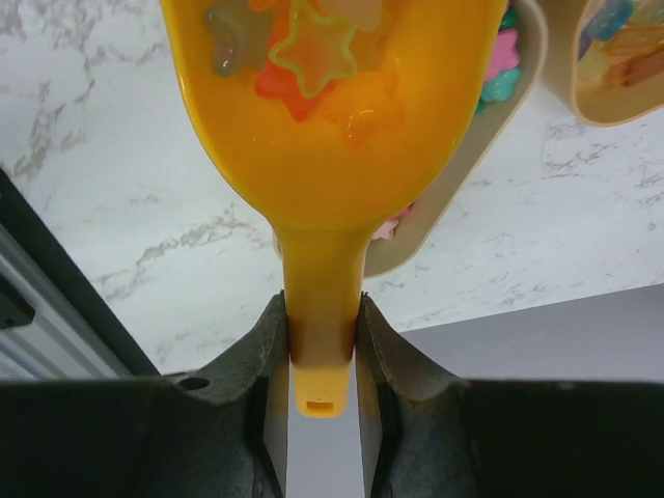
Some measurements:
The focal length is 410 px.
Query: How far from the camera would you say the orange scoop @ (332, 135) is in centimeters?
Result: 9.3
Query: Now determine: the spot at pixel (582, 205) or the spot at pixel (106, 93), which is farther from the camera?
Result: spot at pixel (582, 205)
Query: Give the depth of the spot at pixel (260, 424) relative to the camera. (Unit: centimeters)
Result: 7.3
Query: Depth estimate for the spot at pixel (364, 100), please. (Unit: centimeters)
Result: 9.0
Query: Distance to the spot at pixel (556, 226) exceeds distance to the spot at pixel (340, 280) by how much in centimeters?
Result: 25.0
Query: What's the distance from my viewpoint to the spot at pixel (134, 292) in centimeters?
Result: 32.3
